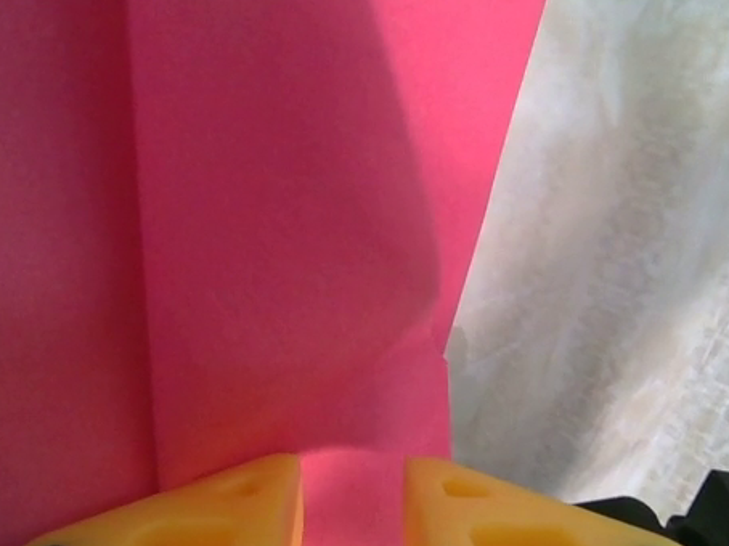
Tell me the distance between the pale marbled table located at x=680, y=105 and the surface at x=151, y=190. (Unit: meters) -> 0.135 meters.
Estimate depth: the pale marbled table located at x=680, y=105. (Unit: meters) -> 0.151 meters.
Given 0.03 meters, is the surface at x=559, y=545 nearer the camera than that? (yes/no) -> No.
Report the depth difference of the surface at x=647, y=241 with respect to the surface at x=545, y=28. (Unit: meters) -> 0.066 meters.
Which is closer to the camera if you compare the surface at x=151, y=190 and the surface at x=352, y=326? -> The surface at x=151, y=190.
